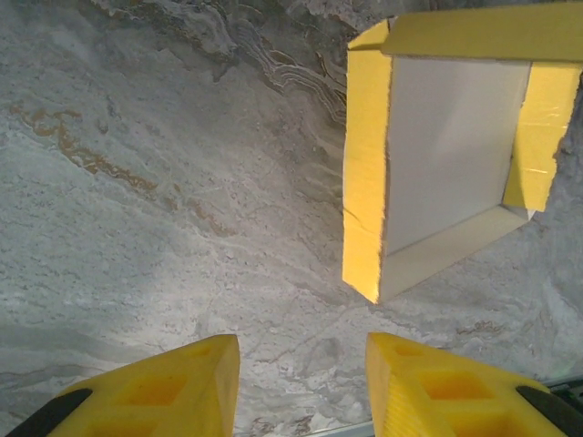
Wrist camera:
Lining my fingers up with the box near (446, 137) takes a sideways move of 0.103 m to the right.
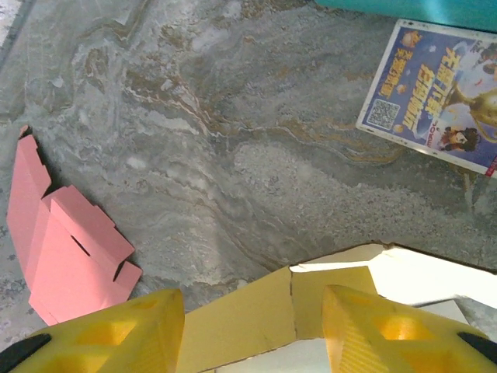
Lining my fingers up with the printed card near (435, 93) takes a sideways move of 0.094 m to the right.
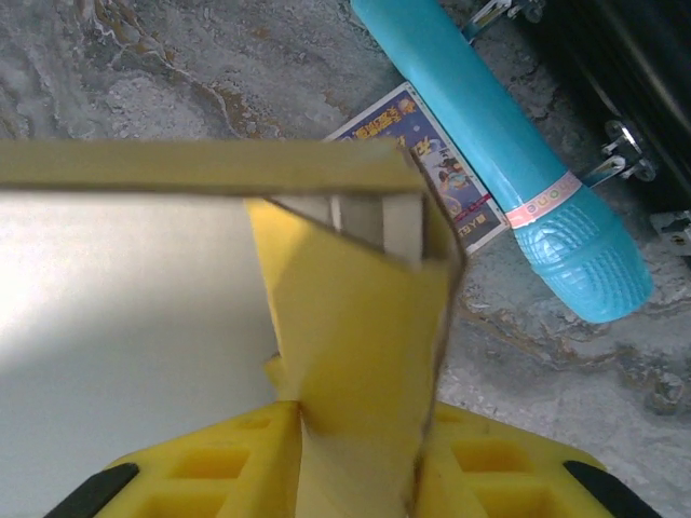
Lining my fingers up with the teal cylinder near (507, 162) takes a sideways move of 0.074 m to the right.
